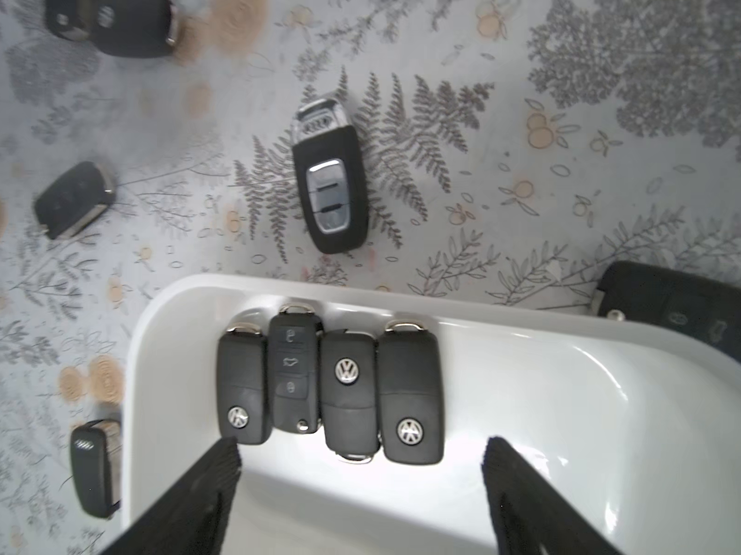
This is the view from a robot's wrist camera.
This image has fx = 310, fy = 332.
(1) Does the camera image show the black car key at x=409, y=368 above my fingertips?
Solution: yes
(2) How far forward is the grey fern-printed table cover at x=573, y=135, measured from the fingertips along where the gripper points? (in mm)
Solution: ~100 mm
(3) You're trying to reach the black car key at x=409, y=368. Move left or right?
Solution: right
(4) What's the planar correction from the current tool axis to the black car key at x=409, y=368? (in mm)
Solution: 24 mm to the right, 20 mm down
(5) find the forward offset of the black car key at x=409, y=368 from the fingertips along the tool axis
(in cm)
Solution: ~6 cm
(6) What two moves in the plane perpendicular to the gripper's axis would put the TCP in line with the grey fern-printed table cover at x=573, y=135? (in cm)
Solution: 10 cm to the right, 8 cm up
